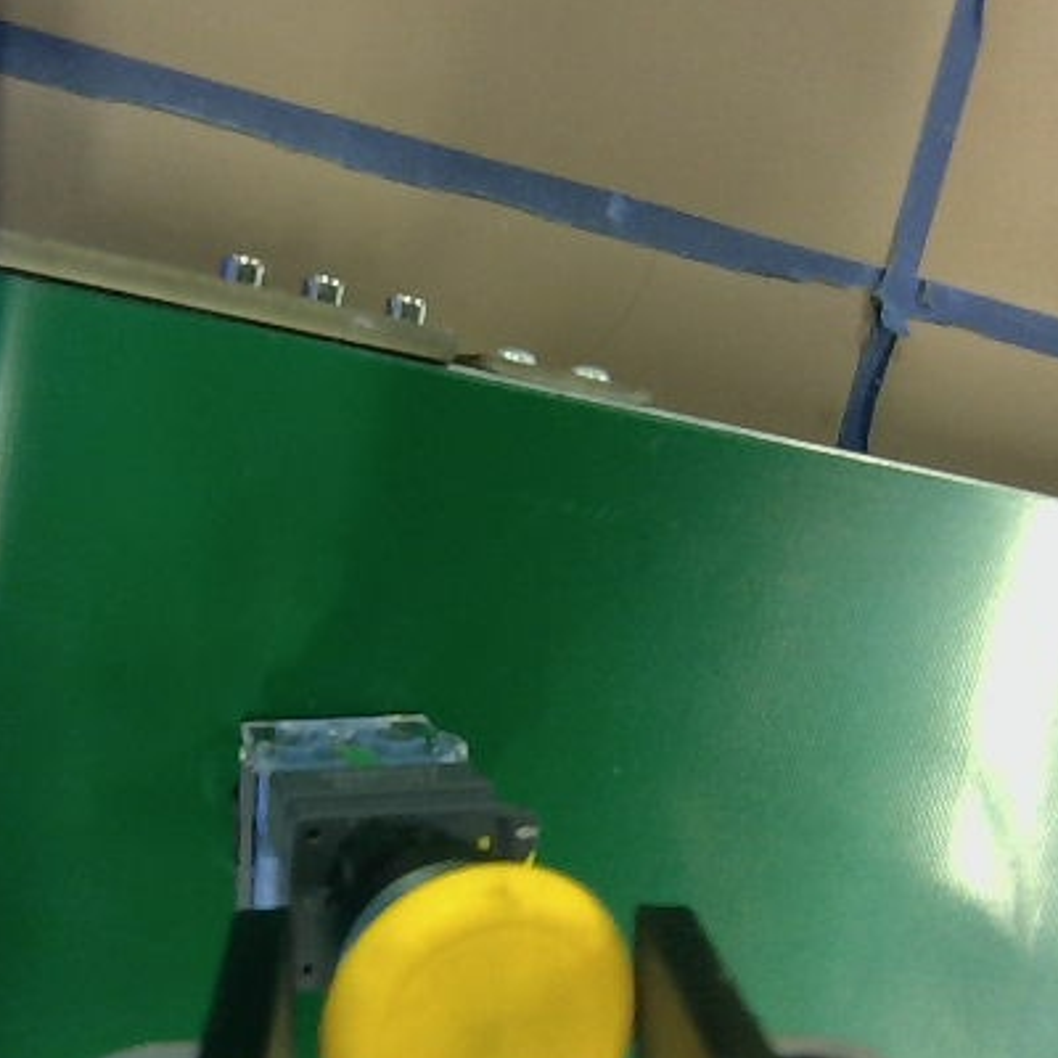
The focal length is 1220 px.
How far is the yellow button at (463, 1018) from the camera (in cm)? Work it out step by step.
Physical size ≈ 3.6 cm
Opposite edges: (324, 1018), (630, 1018)
Size in the image = 630 - 324 = 306 px
Depth = focal length × physical size / size in the image = 1220 × 3.6 / 306 = 14.4 cm
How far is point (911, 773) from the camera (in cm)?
23.7
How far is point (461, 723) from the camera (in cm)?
21.1
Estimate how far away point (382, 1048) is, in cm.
13.6
